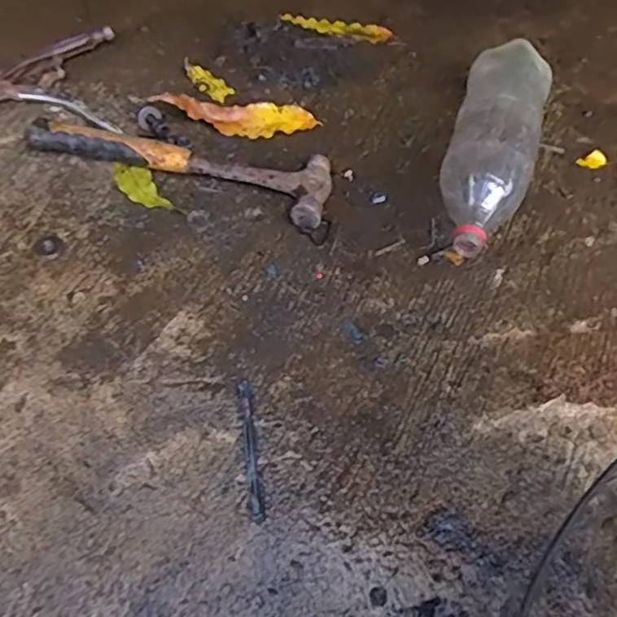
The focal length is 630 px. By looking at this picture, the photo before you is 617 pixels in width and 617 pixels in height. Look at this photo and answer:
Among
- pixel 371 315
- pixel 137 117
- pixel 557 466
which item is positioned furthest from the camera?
pixel 137 117

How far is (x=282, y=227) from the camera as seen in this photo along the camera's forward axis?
0.658m

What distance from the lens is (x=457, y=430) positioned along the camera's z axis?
55.2 cm

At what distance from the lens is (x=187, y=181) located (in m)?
0.676

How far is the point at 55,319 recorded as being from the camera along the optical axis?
1.890 feet

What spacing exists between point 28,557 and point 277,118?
20.30 inches

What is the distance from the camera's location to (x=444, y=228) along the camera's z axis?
668 mm

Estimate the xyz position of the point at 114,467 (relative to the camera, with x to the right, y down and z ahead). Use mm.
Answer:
(-159, 130, 513)

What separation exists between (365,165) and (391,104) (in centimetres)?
10.9

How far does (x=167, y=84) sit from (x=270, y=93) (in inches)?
4.86

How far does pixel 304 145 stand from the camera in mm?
718

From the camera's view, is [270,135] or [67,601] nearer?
[67,601]

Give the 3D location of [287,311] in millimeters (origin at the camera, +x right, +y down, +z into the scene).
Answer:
(-20, 3, 602)

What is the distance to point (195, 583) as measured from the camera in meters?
0.472

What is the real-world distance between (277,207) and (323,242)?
65 millimetres

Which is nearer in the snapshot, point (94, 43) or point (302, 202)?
point (302, 202)

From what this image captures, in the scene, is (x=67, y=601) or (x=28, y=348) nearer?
(x=67, y=601)

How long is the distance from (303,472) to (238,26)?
1.961ft

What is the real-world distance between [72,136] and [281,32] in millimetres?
328

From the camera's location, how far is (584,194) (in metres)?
0.705

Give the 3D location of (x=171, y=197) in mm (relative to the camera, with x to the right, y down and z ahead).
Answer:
(-145, -117, 661)

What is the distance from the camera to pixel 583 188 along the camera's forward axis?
710 mm

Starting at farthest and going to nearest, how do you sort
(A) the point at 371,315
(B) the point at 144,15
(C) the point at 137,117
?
1. (B) the point at 144,15
2. (C) the point at 137,117
3. (A) the point at 371,315
